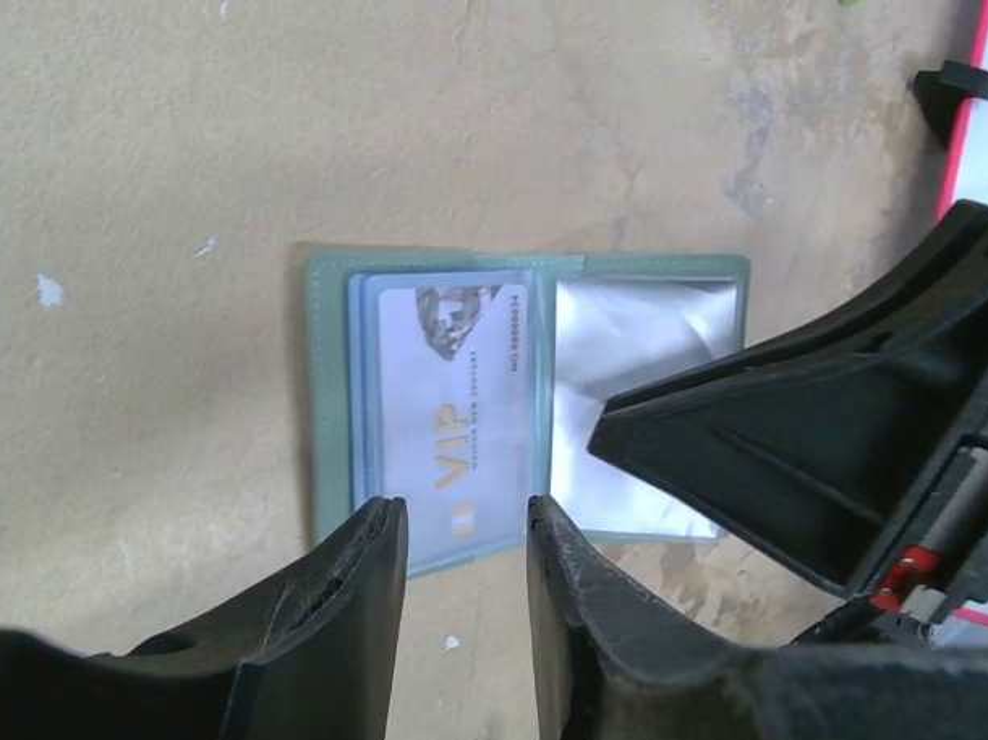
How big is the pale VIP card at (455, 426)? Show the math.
Real span ≈ 8.8 cm
Endpoints: (453, 287), (458, 548)
Span in pixels = √((458 − 453)² + (548 − 287)²) = 261 px
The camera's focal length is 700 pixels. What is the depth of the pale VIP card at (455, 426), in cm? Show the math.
Depth = focal length × real span / span in pixels = 700 × 8.8 / 261 = 23.6 cm
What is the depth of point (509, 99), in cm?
22.7
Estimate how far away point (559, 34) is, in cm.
23.5
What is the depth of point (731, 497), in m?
0.20
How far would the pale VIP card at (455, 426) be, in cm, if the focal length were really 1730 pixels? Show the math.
Depth = focal length × real span / span in pixels = 1730 × 8.8 / 261 = 58.3 cm
